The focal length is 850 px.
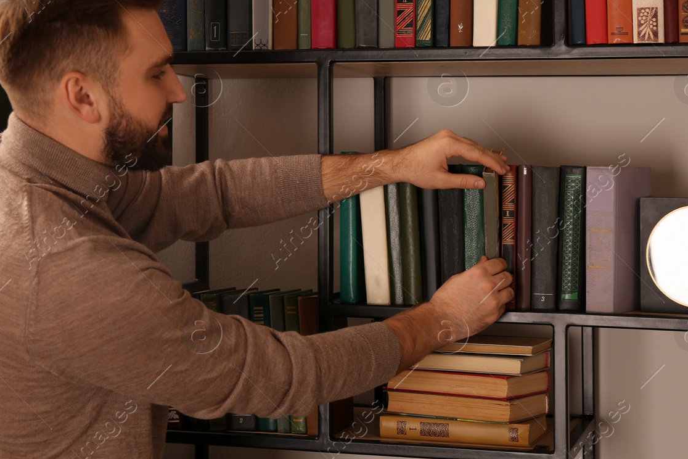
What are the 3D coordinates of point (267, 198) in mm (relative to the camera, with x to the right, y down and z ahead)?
(-129, -53, 1439)

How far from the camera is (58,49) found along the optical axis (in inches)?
46.1

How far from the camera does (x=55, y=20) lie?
117 cm

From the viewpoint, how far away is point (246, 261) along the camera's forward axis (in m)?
1.83

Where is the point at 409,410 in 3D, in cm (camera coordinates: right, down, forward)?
(11, 30, 143)

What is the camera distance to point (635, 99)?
5.24 feet

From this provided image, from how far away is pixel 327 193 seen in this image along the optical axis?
4.66ft

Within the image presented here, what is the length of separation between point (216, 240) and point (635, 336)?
0.87 m

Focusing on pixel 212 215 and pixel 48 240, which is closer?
pixel 48 240

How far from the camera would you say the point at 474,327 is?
133cm

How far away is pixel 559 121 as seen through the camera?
1.64m

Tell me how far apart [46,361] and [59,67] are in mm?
402

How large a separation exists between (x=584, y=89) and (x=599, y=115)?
2.2 inches

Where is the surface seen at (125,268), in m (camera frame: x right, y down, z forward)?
(-0.28, 0.05, 1.07)

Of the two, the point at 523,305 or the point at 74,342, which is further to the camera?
the point at 523,305

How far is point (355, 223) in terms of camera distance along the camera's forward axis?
1428mm

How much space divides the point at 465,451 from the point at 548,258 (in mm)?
338

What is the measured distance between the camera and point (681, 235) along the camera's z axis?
1.30 metres

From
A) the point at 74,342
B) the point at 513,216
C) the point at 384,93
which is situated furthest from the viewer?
the point at 384,93

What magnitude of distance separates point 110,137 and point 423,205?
20.2 inches

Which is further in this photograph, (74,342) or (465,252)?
(465,252)

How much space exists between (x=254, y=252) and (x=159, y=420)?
577 millimetres

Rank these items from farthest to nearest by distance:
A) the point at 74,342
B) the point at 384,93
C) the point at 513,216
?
1. the point at 384,93
2. the point at 513,216
3. the point at 74,342
